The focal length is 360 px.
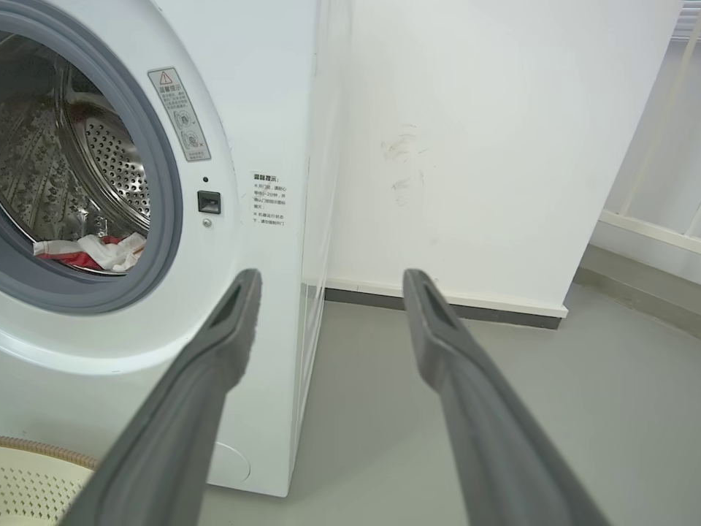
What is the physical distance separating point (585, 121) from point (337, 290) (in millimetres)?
727

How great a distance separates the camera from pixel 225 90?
0.924ft

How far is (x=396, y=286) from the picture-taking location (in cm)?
102.5

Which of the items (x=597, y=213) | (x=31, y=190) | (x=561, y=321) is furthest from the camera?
(x=561, y=321)

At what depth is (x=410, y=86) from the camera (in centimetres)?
81.2

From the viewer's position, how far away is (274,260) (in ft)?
1.146

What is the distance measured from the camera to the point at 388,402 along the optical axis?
0.761m

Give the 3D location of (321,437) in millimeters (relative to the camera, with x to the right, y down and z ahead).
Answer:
(-55, 325, 668)

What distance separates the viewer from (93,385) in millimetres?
447

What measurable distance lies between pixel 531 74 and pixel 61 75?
938 millimetres

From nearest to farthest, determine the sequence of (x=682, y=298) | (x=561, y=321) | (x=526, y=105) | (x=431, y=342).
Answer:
(x=431, y=342)
(x=526, y=105)
(x=561, y=321)
(x=682, y=298)

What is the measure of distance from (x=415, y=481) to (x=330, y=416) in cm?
19.0

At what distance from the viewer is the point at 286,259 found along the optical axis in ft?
1.142

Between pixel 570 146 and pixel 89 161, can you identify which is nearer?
pixel 89 161

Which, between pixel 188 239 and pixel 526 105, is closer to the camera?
pixel 188 239

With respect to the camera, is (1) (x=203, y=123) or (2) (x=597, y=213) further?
(2) (x=597, y=213)

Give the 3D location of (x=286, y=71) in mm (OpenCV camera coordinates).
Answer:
(-50, -150, 275)

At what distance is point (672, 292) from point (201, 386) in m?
1.602

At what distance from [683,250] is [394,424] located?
1314 mm

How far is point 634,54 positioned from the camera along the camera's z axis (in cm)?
77.1

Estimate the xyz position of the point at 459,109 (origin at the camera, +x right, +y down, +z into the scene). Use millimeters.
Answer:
(247, -349, 830)

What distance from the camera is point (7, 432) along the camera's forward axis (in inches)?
20.27

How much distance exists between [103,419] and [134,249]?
24.6cm
